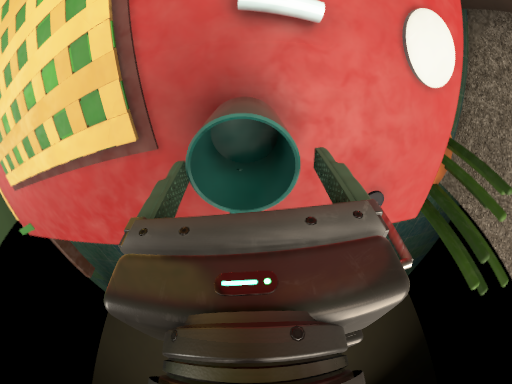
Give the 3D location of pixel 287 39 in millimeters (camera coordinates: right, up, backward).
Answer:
(33, 158, -154)

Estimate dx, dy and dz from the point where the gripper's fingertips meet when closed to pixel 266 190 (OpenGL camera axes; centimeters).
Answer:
(1.5, -2.3, -2.3)

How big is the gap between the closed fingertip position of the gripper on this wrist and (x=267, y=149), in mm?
73

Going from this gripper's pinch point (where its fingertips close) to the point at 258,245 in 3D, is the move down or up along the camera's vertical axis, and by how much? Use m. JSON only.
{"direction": "down", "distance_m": 0.043}

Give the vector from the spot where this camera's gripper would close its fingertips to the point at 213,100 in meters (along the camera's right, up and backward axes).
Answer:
(-0.042, 0.077, -0.032)

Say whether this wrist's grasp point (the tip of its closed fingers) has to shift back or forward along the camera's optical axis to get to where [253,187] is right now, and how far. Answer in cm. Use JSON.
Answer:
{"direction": "forward", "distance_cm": 3.5}

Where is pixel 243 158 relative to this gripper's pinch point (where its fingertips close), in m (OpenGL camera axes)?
(-0.010, 0.016, -0.071)

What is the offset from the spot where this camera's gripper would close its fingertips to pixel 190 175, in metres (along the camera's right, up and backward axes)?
(-0.047, -0.012, 0.015)

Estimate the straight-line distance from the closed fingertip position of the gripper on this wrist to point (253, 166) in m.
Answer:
0.07

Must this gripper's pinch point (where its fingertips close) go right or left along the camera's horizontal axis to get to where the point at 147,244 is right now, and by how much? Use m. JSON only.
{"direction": "left", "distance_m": 0.039}

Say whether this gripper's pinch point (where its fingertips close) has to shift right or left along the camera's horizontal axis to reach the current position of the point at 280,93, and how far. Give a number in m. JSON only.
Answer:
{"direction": "right", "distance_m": 0.032}

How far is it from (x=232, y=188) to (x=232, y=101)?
0.09 meters

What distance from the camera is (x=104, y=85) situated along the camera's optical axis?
15.3cm

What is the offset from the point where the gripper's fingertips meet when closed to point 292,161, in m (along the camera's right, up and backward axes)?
(0.035, 0.000, 0.006)

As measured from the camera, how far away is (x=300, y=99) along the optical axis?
0.643 ft

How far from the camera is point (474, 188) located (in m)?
0.35

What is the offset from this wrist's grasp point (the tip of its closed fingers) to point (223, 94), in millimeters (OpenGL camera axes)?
(-30, 82, -28)

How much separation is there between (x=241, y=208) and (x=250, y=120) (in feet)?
0.33

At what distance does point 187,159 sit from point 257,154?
0.11 meters

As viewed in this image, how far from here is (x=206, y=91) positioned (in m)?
0.19
